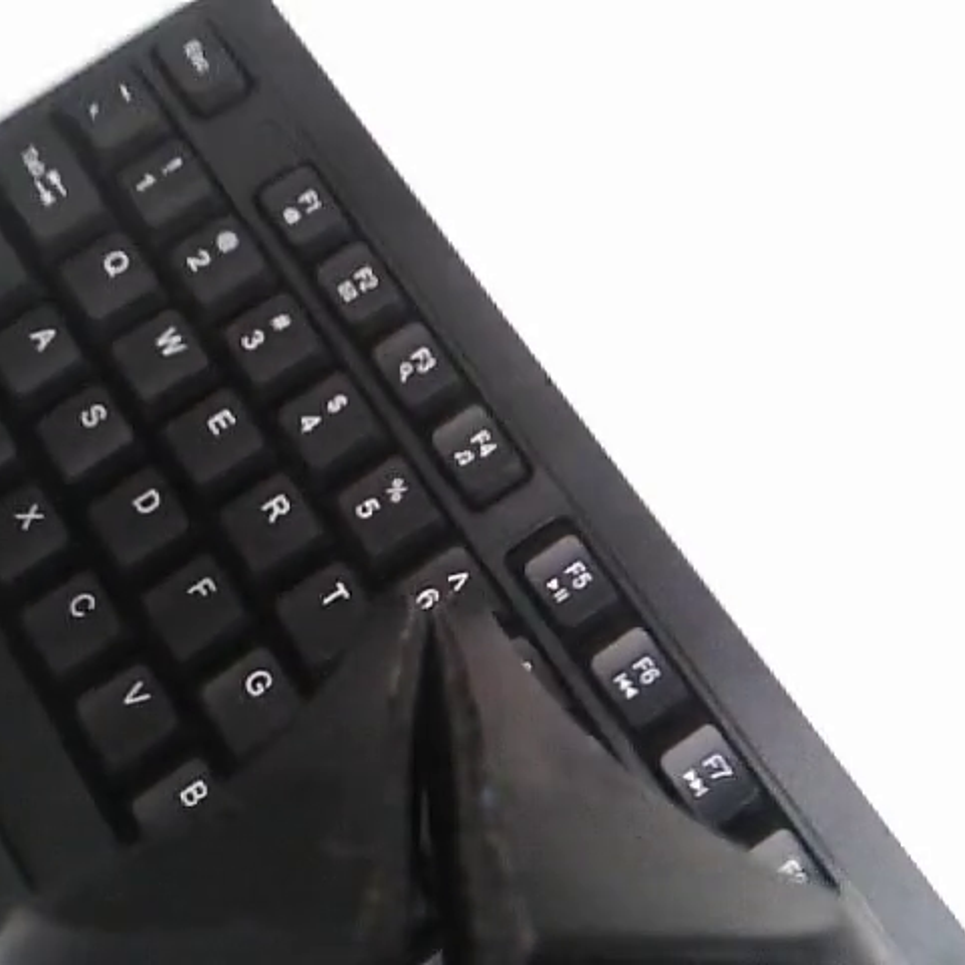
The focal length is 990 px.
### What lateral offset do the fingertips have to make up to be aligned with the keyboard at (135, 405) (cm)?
left by 5

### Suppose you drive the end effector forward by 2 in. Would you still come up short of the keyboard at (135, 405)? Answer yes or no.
yes

